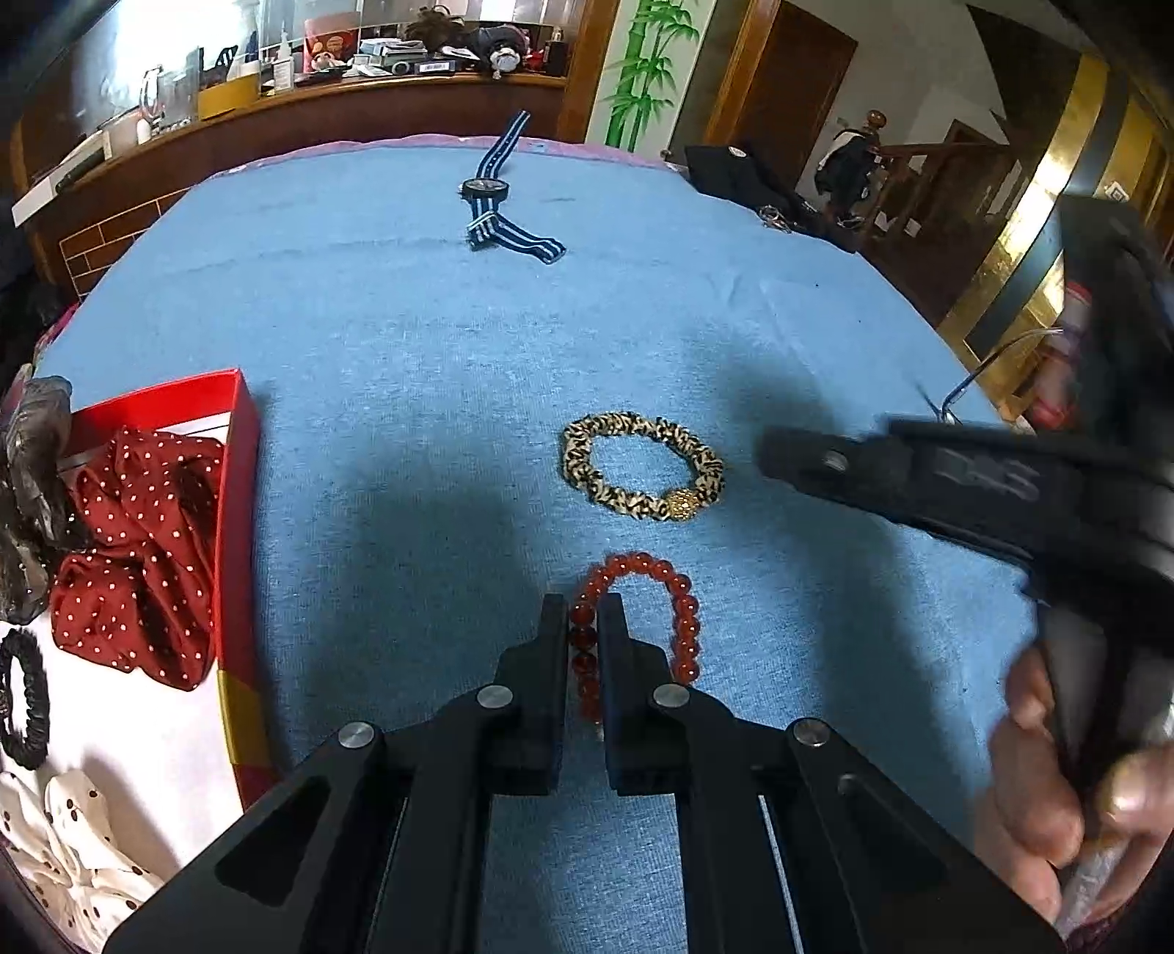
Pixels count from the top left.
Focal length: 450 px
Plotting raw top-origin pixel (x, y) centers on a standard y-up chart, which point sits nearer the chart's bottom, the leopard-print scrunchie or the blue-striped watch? the blue-striped watch
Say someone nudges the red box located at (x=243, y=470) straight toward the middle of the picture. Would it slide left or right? right
